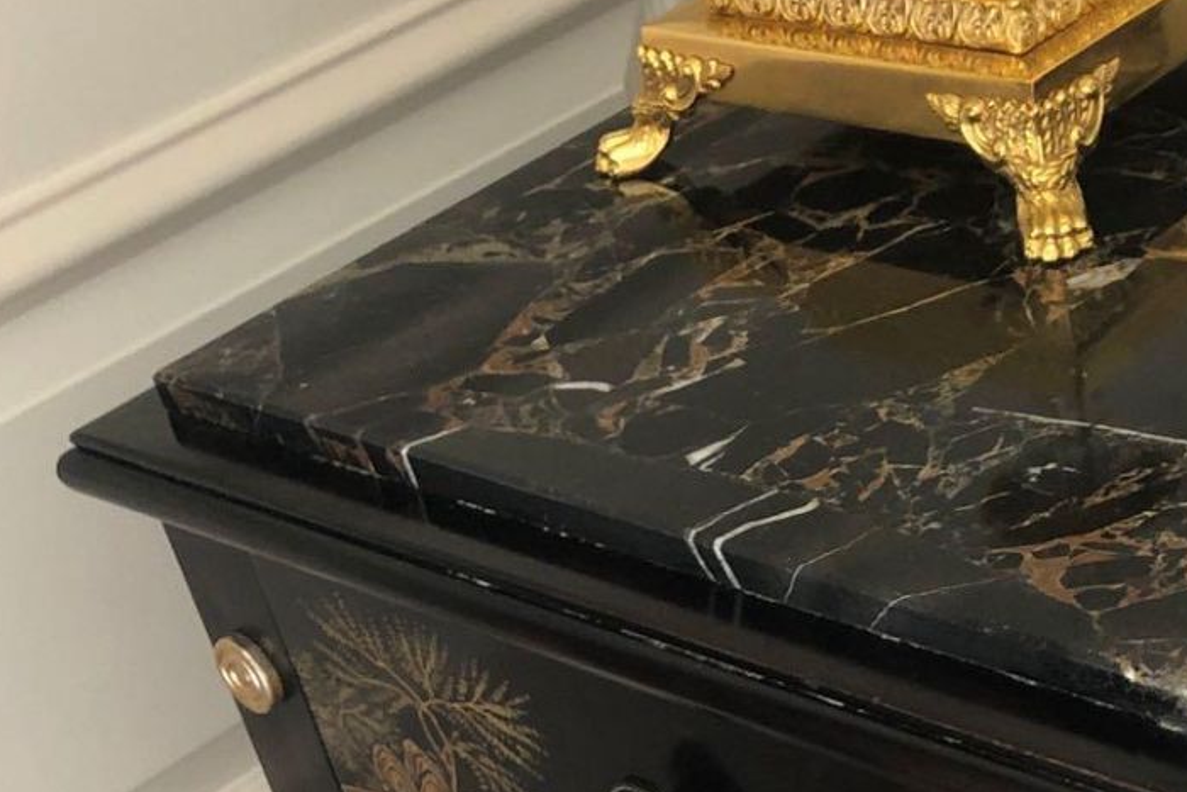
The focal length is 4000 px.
Q1. How much distance lies between the brass foot seen at (1038, 151) and the spot at pixel (150, 743), point to point? No need to be exact.
A1. 0.6m

Q2. How far away does the brass foot seen at (1038, 151) sit from the point where this was shot? No need to be exact.
A2. 1.4m

Q3. How much more distant from the viewpoint is the spot at pixel (150, 743) than the spot at pixel (743, 572)? No need to be exact.
A3. 0.5m

Q4. The spot at pixel (668, 641) is how far from the camera? No need to be exact.
A4. 1.3m

Q5. What's the camera depth reading for the spot at pixel (1133, 273)? No need to be exact.
A5. 1.4m

Q6. What distance is there between the spot at pixel (668, 641) and the spot at pixel (1133, 273)? No need to be exact.
A6. 0.2m

